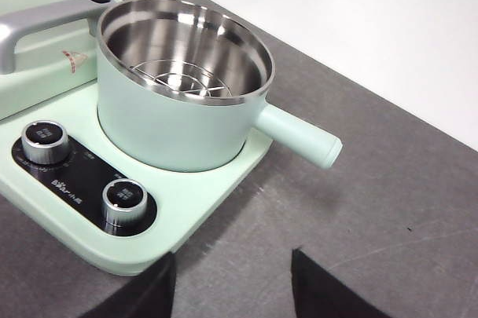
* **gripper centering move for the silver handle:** 177 mm to the left, 81 mm up
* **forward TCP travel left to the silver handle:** 201 mm
